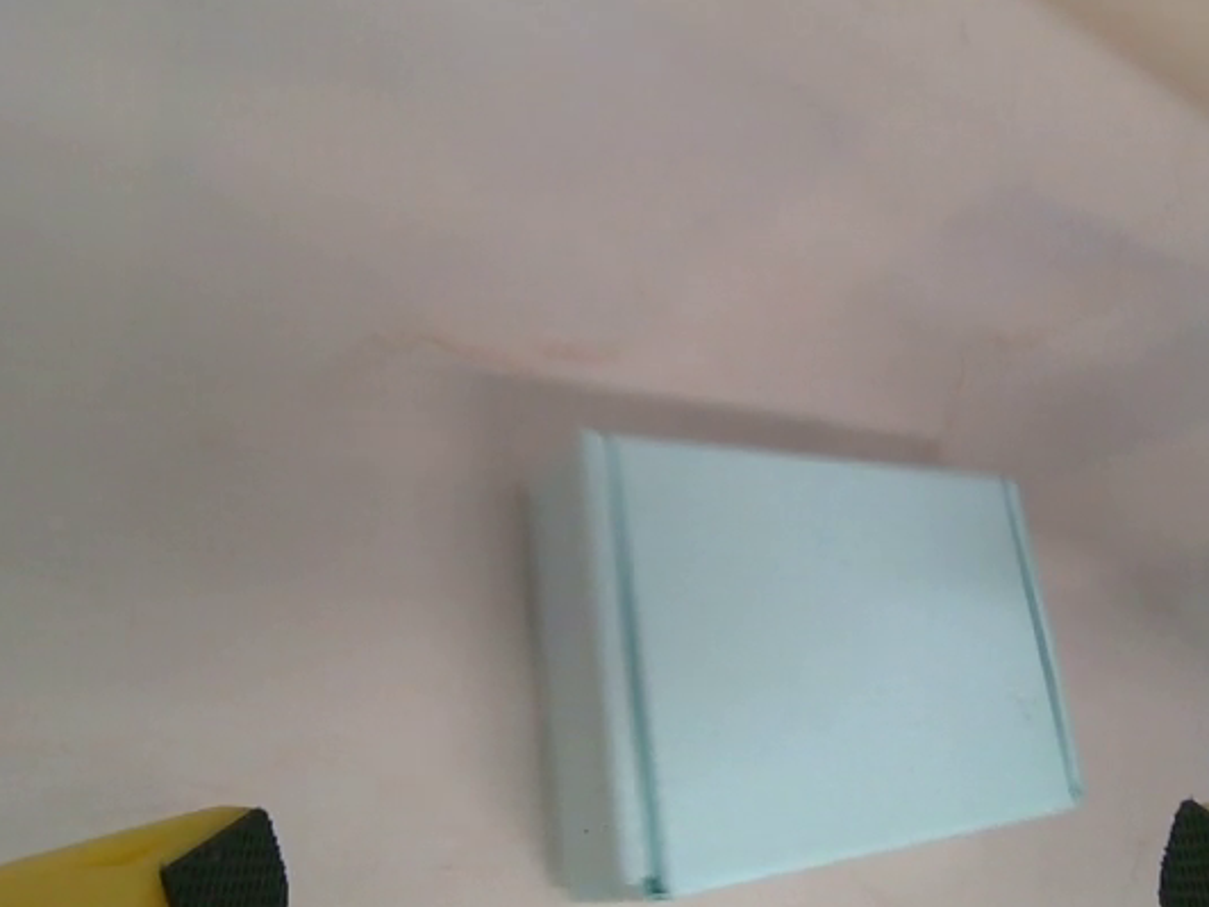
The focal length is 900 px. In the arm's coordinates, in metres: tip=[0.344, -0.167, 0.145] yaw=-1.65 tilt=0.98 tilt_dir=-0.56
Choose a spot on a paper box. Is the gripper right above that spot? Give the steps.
Paper box: at (810, 669)
Going straight down, the gripper lands at: (387, 867)
Offset right in the image ≈ 0.085 m
Offset up in the image ≈ 0.045 m
Image right, in the arm's axes = (cos(yaw), sin(yaw)) = (cos(-1.65), sin(-1.65)) = (-0.079, -0.997)
Image up, in the arm's axes = (-sin(yaw), cos(yaw)) = (0.997, -0.079)
Move = offset right × image right + offset up × image up = 0.085 × (-0.079, -0.997) + 0.045 × (0.997, -0.079) = (0.038, -0.088) m
Target = tip + move = (0.344, -0.167) + (0.038, -0.088) = (0.382, -0.255) m
Distance to move = √(0.038² + (-0.088)²) = 0.096 m
Lined up (within 0.02 m)? 0.096 ≥ 0.02, so no
